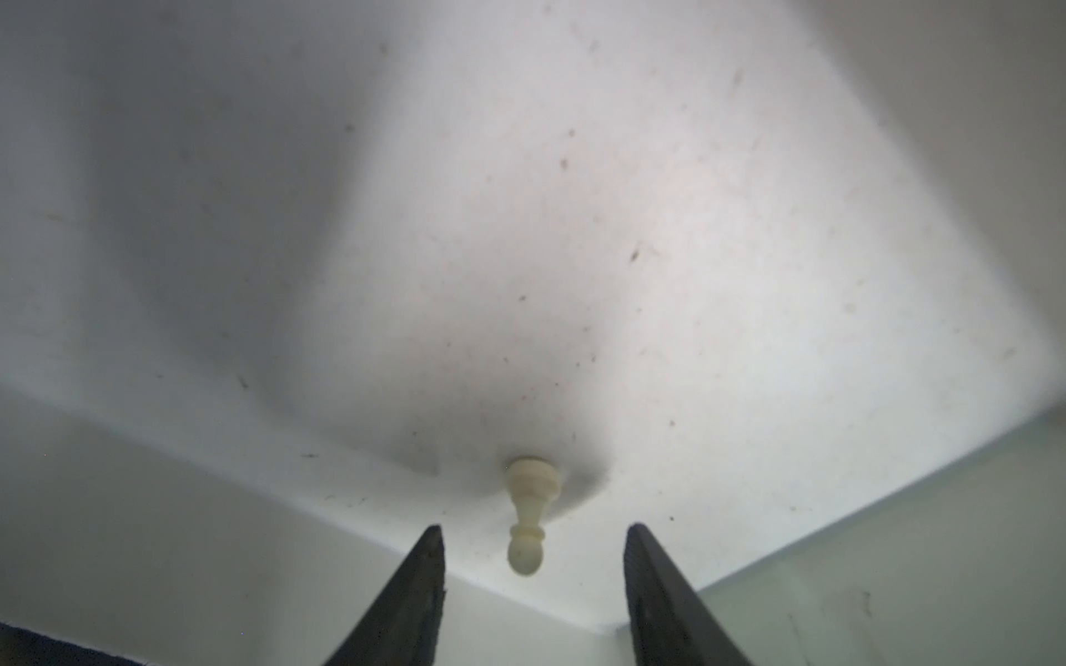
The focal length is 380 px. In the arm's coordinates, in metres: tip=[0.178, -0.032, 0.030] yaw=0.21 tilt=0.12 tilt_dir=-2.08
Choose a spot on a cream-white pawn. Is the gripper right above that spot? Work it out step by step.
Cream-white pawn: pixel (531, 475)
Going straight down, the gripper lands at: (530, 550)
Gap right in the image: about -0.001 m
Gap up in the image: about 0.010 m
Image right, in the arm's axes = (cos(yaw), sin(yaw)) = (cos(0.21), sin(0.21)) = (0.978, 0.208)
Image up, in the arm's axes = (-sin(yaw), cos(yaw)) = (-0.208, 0.978)
Move = gap right * image right + gap up * image up = -0.001 * (0.978, 0.208) + 0.010 * (-0.208, 0.978) = (-0.003, 0.010) m
Goal = tip + move = (0.178, -0.032) + (-0.003, 0.010) = (0.175, -0.022) m
Distance to move = sqrt((-0.003)^2 + 0.010^2) = 0.010 m
Lined up (within 0.02 m)? 0.010 < 0.02, so yes
